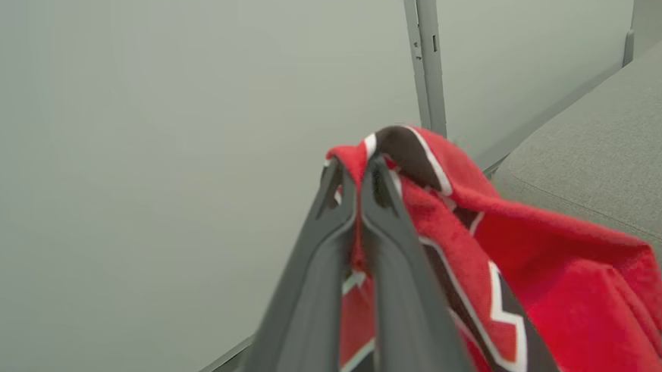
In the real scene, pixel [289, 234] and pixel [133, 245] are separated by 11 in, point to point.
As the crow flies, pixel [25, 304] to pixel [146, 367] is 9 in.
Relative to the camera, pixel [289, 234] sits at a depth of 29 in.
